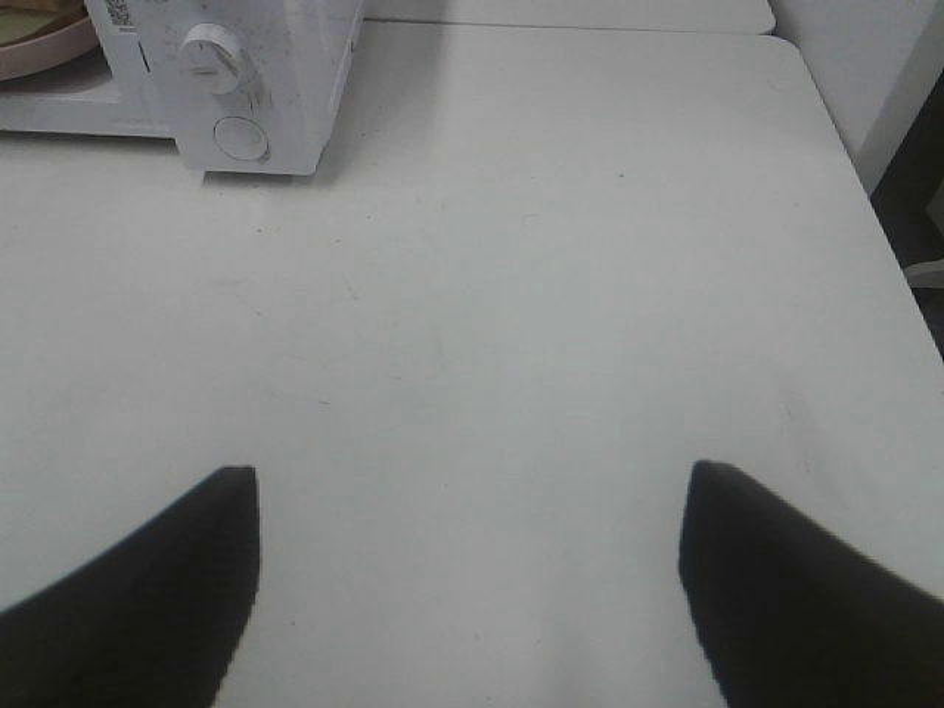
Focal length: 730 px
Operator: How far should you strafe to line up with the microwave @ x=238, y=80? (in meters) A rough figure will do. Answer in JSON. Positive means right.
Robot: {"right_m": -0.13}
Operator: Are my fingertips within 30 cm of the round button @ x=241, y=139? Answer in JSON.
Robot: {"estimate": false}
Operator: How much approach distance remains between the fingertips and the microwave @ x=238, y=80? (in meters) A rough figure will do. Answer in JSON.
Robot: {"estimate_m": 0.37}
